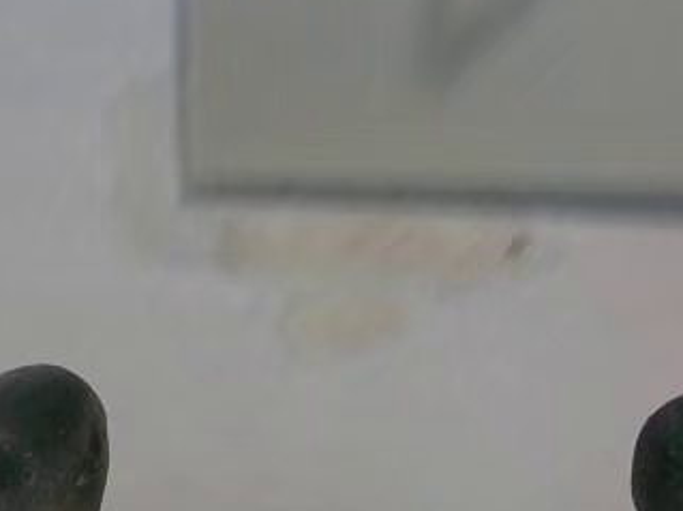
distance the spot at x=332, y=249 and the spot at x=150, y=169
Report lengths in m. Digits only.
0.052
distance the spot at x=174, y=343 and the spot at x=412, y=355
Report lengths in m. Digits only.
0.068
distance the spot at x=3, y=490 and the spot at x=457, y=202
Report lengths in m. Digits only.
0.174
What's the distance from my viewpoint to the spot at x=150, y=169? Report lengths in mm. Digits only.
224
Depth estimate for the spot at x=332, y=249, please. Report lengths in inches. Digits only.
9.3
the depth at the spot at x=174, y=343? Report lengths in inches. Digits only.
9.7
